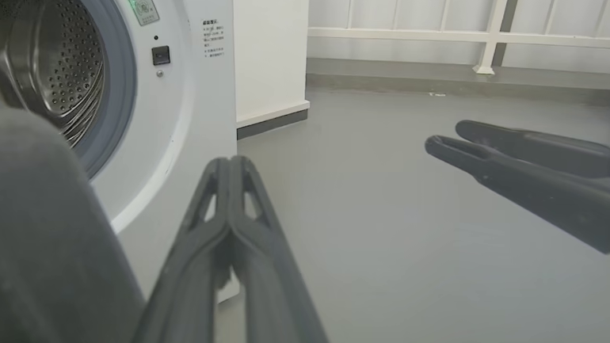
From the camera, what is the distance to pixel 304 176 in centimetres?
111.1

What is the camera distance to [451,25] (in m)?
1.533

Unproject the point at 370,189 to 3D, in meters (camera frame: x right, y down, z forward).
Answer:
(0.167, 0.047, 1.077)

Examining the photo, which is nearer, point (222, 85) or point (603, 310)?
point (222, 85)

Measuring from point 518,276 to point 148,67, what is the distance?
80.3cm

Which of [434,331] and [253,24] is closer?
[434,331]

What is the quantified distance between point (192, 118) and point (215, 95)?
4.3 cm

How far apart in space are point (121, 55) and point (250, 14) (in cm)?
79.3

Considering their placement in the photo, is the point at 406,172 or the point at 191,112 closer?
the point at 191,112

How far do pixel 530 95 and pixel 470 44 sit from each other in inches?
11.04

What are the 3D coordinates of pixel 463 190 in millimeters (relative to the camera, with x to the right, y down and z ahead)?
(408, 48, 1096)

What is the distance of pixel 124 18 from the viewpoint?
0.408 metres

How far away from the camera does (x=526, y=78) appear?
1510 mm

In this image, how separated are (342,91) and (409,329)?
3.807 feet

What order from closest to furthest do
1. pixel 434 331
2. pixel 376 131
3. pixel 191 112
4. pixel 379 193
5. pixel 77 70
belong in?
1. pixel 77 70
2. pixel 191 112
3. pixel 434 331
4. pixel 379 193
5. pixel 376 131

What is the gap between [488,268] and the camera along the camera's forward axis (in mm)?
861

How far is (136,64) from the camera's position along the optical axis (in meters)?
0.440

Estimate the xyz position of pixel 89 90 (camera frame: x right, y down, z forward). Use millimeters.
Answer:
(-264, -98, 438)

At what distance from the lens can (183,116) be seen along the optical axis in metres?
0.499

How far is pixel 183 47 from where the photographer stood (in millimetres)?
461

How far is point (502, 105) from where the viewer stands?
1474mm

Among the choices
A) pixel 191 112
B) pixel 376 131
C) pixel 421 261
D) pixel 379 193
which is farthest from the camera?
pixel 376 131

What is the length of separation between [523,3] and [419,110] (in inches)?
19.84
